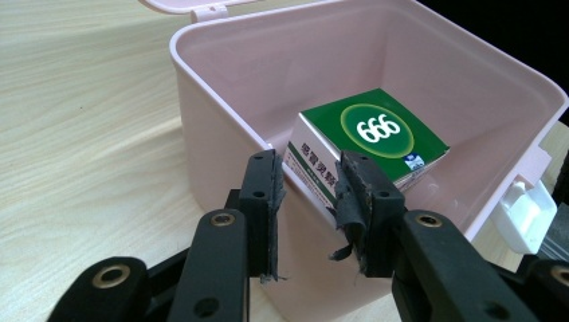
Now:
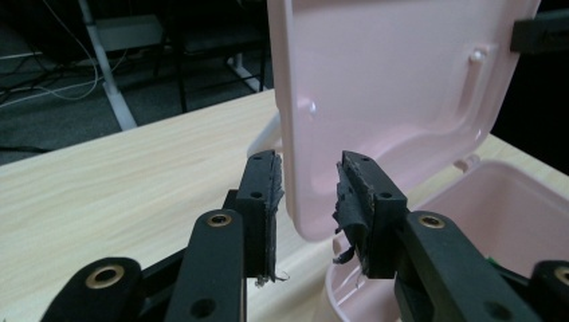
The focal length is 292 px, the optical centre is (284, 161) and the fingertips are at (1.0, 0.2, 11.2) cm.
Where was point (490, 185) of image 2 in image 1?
[372, 18]
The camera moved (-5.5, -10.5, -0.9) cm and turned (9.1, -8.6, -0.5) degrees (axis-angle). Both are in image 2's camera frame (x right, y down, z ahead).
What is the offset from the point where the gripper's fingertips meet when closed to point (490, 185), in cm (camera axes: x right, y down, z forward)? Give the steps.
Match in image 1: (372, 18)
Lens distortion: small
With the camera's turn undone = (372, 18) rotated by (-9.1, 8.6, 0.5) degrees = (416, 66)
Disparity in y = 66 - 185 = -119 px
Pixels from centre = 66 - 161 = -95 px
Depth = (focal length * move down - pixels from centre * move ahead) / disparity = (292 * (-10.5) - (-95) * (-0.9)) / (-119) = (-3066 - 85.5) / (-119) = -3151.5 / (-119) = 26.5 cm
Right of the camera ~ 18.8 cm
Down from the camera ~ 2.3 cm
Offset = (right, down, depth) - fingertips = (18.8, 2.3, 26.5) - (1.0, 0.2, 11.2) = (17.8, 2.1, 15.3) cm
Between the fingers? no
